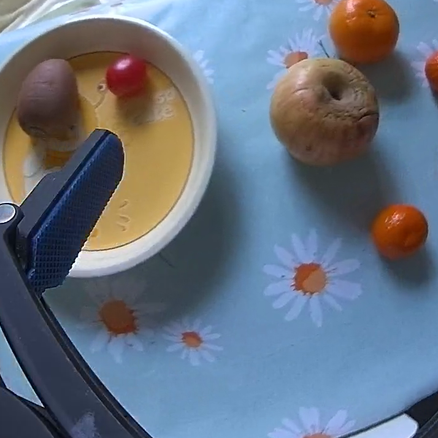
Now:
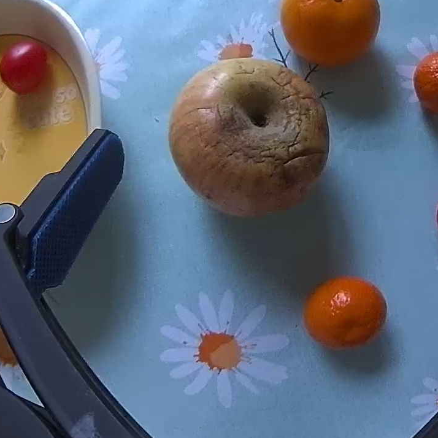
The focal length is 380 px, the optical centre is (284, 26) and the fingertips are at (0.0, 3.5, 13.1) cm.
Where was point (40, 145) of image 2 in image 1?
[147, 138]
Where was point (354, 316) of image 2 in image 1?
[408, 226]
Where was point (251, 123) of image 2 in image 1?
[332, 98]
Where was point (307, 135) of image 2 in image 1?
[368, 102]
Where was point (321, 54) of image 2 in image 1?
[361, 55]
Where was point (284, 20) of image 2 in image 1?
[332, 32]
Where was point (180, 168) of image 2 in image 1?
[281, 135]
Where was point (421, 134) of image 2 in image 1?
[433, 108]
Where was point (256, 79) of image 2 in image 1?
[332, 69]
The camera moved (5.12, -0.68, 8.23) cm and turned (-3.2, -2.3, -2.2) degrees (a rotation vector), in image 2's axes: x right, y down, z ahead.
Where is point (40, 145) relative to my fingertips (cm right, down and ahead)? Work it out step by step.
Same point in image 1: (147, 138)
Lens distortion: too large to triangulate
Depth by eye ≈ 18.0 cm
Right of the camera ≈ -14.3 cm
Down from the camera ≈ 6.9 cm
From the fingertips = (right, down, depth) - fingertips = (-14.3, 6.9, 18.0) - (0.0, 3.5, 13.1) = (-14.3, 3.4, 4.9) cm
Between the fingers? no
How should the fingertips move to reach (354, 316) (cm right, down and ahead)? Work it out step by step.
Same point in image 1: (408, 226)
Lens distortion: too large to triangulate
Depth by eye ≈ 12.2 cm
Right of the camera ≈ 2.9 cm
Down from the camera ≈ 12.2 cm
From the fingertips = (right, down, depth) - fingertips = (2.9, 12.2, 12.2) - (0.0, 3.5, 13.1) = (2.9, 8.7, -0.9) cm
Between the fingers? no
